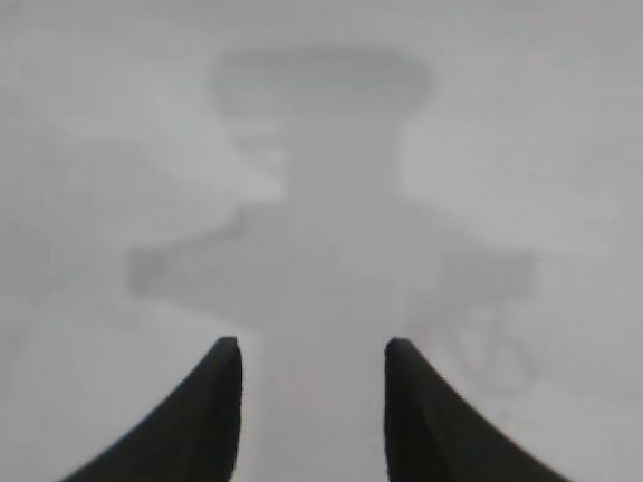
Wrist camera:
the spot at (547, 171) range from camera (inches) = 9.5
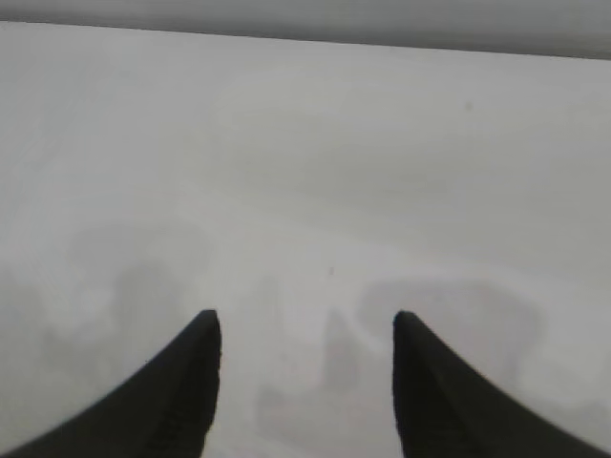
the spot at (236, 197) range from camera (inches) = 11.3
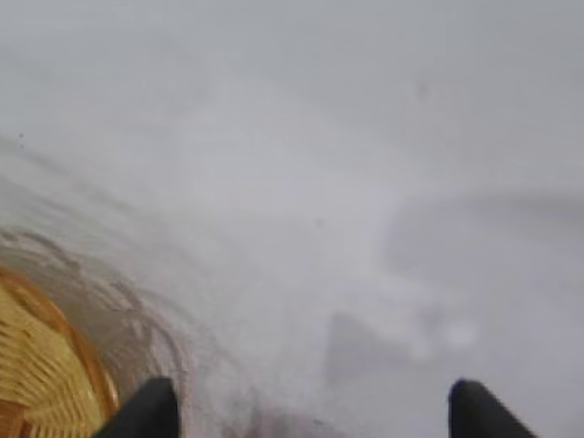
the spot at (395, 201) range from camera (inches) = 8.9
